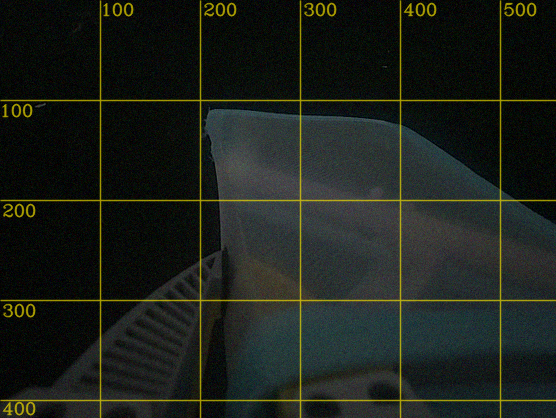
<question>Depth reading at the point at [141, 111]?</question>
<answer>279 millimetres</answer>
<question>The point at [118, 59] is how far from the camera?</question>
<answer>286 millimetres</answer>
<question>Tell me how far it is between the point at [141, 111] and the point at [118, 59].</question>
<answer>43 millimetres</answer>
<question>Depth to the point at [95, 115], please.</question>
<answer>276 millimetres</answer>
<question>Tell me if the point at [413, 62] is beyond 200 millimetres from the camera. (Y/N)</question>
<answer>Y</answer>
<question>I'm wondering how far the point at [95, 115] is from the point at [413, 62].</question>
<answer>227 millimetres</answer>
